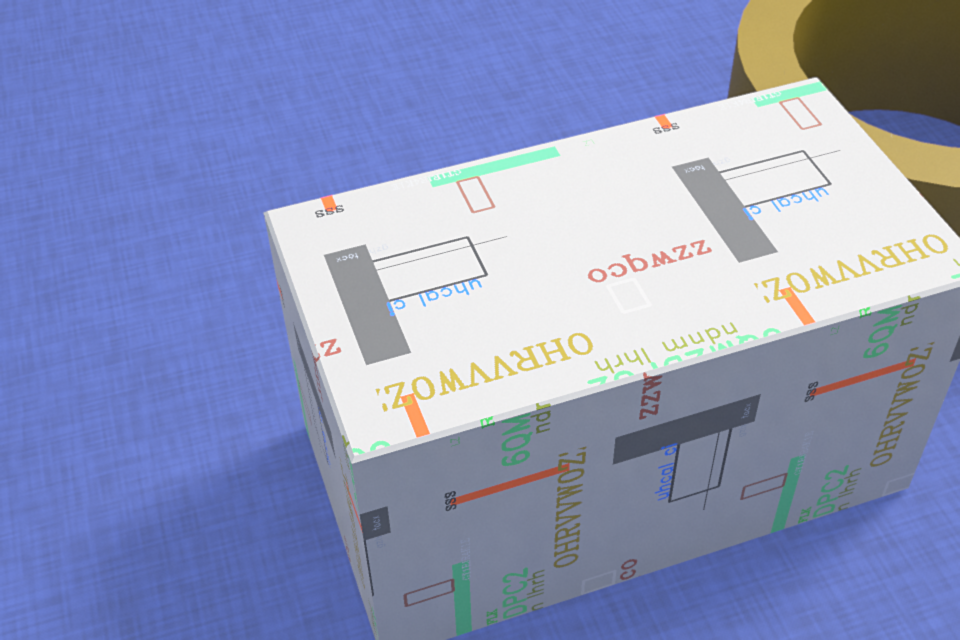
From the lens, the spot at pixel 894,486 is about twenty-eight centimetres away.
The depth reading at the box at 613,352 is twenty-two centimetres.
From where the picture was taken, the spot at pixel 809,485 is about twenty-seven centimetres away.
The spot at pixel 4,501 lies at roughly twenty-nine centimetres from the camera.
